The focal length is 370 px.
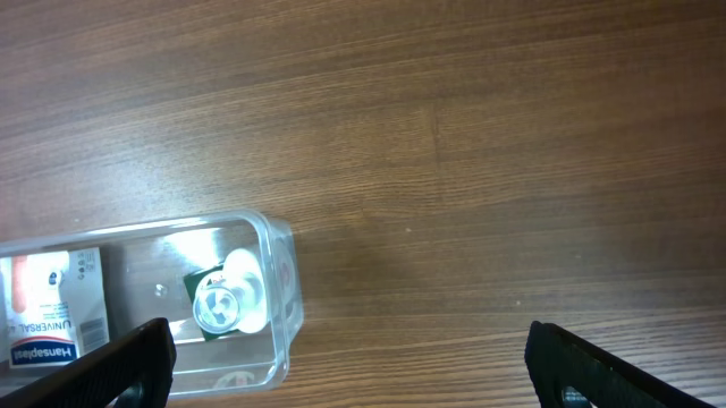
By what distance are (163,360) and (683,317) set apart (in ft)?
1.35

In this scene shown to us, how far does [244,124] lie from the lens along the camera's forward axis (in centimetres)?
36.7

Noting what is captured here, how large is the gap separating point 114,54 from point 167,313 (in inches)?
10.87

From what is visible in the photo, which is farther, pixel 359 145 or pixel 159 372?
pixel 359 145

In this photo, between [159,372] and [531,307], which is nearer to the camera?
[159,372]

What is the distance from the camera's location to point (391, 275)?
1.147ft

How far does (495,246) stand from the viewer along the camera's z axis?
0.34 metres

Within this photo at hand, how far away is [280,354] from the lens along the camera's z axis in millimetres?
266

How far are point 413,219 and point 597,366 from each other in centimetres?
27.9

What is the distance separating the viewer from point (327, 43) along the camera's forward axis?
1.178ft

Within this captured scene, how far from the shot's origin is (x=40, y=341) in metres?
0.34

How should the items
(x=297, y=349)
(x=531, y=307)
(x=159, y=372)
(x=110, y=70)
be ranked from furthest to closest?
(x=110, y=70) > (x=297, y=349) > (x=531, y=307) > (x=159, y=372)

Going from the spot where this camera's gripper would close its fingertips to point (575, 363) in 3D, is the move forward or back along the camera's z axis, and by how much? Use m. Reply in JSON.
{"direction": "back", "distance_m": 0.019}

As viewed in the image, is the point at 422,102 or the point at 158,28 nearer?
the point at 422,102

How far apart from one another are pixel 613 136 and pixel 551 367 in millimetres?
323

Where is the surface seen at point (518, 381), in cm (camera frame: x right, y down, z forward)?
(14.7, 16.5, 33.7)

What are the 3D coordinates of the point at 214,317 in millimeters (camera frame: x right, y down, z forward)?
(-130, 104, 330)

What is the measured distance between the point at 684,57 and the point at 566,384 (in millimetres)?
385

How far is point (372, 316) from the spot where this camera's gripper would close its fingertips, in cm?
26.7

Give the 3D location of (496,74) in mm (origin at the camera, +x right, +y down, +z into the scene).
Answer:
(127, -120, 341)

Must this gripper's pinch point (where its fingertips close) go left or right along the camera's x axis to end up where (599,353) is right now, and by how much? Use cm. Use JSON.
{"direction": "right", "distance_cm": 4.8}

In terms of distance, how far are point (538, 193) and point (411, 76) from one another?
0.16m

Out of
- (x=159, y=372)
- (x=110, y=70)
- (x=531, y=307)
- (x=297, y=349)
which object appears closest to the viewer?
(x=159, y=372)

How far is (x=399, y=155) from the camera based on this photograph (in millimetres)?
350

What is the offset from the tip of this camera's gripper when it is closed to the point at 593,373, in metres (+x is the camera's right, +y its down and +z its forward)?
(0.046, -0.002, -0.024)

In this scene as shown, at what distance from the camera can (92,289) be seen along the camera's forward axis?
350mm

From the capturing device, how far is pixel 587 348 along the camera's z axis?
75 millimetres
